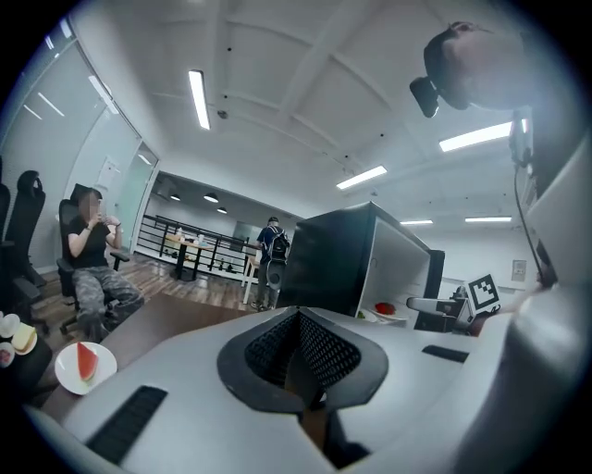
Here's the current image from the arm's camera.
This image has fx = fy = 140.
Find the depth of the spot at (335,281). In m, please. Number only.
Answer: 0.277
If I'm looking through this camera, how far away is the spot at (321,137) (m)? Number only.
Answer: 2.729
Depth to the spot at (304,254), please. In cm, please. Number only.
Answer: 42.4
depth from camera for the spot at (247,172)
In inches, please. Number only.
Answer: 128.6
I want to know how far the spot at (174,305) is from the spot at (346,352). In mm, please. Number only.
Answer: 718
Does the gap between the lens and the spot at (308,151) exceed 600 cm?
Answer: No
